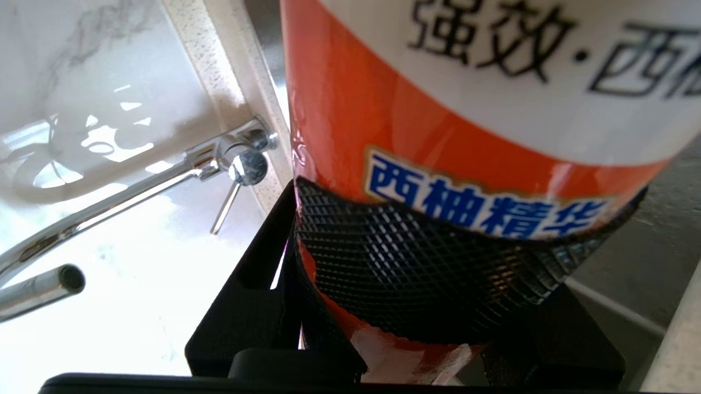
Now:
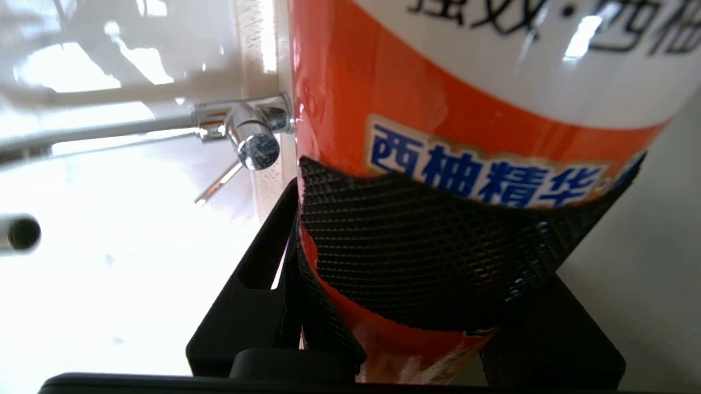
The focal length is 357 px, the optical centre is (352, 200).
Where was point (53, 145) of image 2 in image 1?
[81, 223]
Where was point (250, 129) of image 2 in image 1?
[236, 151]
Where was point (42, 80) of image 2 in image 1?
[56, 175]
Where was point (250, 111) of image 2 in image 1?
[232, 139]
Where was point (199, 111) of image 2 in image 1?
[189, 154]
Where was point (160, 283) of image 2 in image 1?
hidden
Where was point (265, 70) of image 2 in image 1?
[235, 103]
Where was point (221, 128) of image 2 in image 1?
[212, 162]
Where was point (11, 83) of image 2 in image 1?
[33, 186]
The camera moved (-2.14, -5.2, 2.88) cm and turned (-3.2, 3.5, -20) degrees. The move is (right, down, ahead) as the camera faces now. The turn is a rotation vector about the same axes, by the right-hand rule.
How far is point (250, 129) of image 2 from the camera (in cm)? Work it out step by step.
Match in image 1: (236, 151)
Lens distortion: small
Without the rotation = (236, 151) rotated by (3.2, -3.5, 20) degrees = (238, 88)
Parallax in y = 88 − 129 = -41 px
Pixels from centre = 88 − 200 = -112 px
Depth = (focal length × move down − pixels from centre × move ahead) ÷ parallax = (357 × (-5.2) − (-112) × 2.88) ÷ (-41) = (-1856.4 − (-322.56)) ÷ (-41) = -1533.84 ÷ (-41) = 37.4 cm
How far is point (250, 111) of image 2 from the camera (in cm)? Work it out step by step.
Match in image 1: (232, 139)
Lens distortion: small
Without the rotation = (232, 139) rotated by (3.2, -3.5, 20) degrees = (239, 74)
Parallax in y = 74 − 111 = -37 px
Pixels from centre = 74 − 200 = -126 px
Depth = (focal length × move down − pixels from centre × move ahead) ÷ parallax = (357 × (-5.2) − (-126) × 2.88) ÷ (-37) = (-1856.4 − (-362.88)) ÷ (-37) = -1493.52 ÷ (-37) = 40.4 cm
